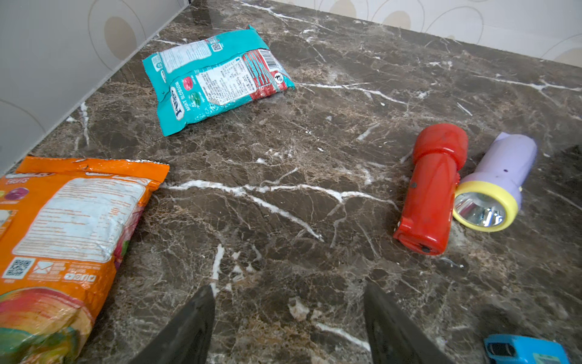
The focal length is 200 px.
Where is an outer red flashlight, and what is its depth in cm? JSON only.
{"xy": [439, 154], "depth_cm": 19.6}
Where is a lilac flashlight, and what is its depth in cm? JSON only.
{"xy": [488, 193], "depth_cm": 17.0}
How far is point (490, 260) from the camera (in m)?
0.187
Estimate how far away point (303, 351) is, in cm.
14.6
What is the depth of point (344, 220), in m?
0.195
